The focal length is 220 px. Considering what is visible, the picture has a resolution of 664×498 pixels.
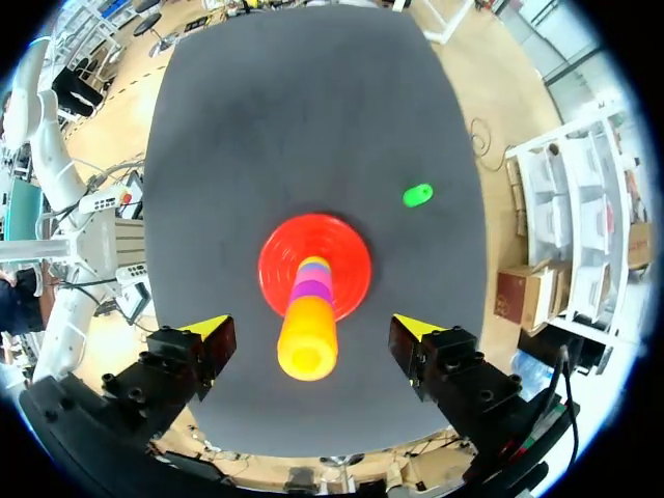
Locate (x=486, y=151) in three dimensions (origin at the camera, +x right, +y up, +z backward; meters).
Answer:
(1.116, 0.609, -1.066)

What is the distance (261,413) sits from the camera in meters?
0.36

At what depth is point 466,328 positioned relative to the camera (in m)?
0.34

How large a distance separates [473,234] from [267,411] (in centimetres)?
55.0

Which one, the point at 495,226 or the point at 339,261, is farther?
the point at 495,226

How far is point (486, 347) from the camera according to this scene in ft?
3.71

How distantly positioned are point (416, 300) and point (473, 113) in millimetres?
1521

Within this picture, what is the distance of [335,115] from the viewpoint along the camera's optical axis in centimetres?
33.2

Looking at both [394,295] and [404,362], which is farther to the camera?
[394,295]

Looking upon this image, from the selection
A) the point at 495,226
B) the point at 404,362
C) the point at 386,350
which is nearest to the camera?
the point at 404,362

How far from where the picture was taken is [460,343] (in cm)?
6.6

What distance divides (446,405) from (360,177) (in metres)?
0.33

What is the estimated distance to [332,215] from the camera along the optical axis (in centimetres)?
34.0

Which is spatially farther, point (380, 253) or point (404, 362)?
point (380, 253)

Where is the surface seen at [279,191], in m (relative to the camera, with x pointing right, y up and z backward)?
(-0.064, 0.081, -0.338)

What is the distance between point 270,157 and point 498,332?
5.959 ft

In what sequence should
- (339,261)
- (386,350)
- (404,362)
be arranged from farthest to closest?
(386,350) → (339,261) → (404,362)

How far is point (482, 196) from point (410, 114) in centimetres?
21.1

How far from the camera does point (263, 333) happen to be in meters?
0.35

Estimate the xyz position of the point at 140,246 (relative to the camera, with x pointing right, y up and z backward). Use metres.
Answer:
(-0.550, -0.012, -0.509)

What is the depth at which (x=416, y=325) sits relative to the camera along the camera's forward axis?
0.307 feet

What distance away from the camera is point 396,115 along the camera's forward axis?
332 millimetres

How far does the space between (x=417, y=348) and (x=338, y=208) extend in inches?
10.95
